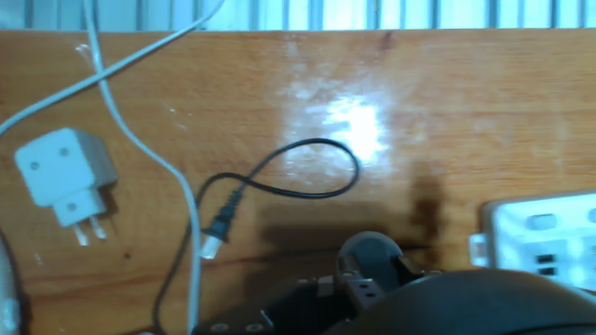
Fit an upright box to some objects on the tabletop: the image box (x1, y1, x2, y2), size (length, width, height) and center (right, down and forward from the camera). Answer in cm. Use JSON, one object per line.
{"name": "white plug adapter", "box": [15, 128, 117, 245], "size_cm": [7.6, 4.6, 4.7], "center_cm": [-15.6, 1.4, 31.0]}

